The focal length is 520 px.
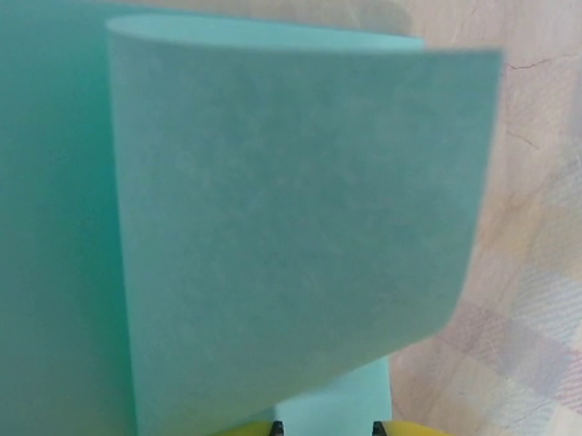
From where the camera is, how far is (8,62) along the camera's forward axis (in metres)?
0.048

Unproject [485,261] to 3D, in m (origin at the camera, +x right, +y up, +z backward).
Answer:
(0.055, -0.012, -0.142)

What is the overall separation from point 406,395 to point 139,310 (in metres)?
0.090

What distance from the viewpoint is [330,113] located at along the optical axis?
7.5 cm

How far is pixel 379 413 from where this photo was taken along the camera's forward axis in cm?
11.7

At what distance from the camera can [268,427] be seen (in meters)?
0.082

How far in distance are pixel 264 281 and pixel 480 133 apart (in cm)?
6.4

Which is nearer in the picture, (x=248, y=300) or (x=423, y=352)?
(x=248, y=300)

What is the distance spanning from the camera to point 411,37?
88mm

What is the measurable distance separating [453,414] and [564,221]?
0.272 ft

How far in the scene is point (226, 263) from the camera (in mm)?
72

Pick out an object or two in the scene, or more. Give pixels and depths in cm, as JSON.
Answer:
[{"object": "paper", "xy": [16, 264], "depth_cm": 5.3}]

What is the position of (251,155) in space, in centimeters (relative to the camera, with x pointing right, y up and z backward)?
(-0.5, 0.8, -6.9)

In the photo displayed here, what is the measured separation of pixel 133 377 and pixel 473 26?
88mm

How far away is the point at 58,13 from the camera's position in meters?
0.050

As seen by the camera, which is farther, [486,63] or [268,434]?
[486,63]

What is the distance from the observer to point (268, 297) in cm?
7.9

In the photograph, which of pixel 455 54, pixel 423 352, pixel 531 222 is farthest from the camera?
pixel 531 222
